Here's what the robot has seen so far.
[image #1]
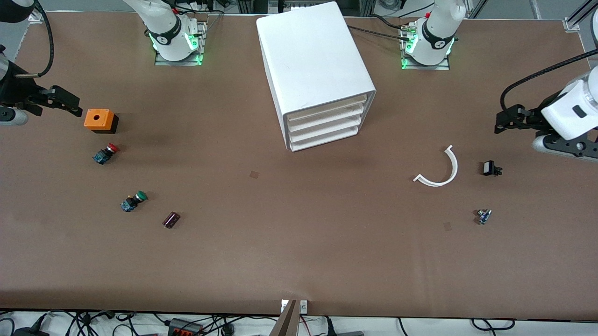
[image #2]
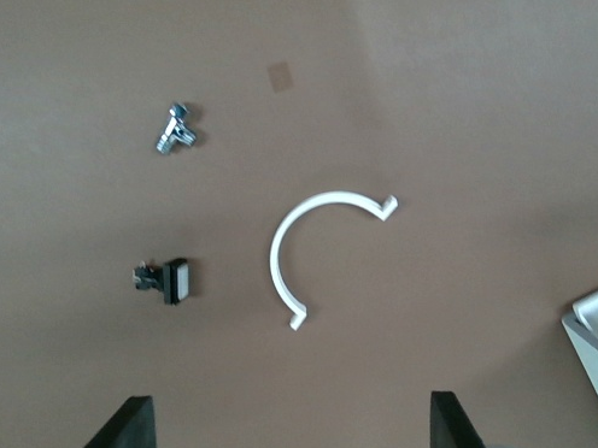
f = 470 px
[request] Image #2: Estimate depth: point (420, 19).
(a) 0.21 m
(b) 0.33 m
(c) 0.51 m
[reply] c
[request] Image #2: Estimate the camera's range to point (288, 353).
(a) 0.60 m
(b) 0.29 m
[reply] a
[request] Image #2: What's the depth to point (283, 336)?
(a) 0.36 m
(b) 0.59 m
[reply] b
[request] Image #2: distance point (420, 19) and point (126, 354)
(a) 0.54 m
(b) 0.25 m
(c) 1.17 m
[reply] a
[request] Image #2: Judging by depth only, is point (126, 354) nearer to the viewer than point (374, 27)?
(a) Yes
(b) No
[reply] b
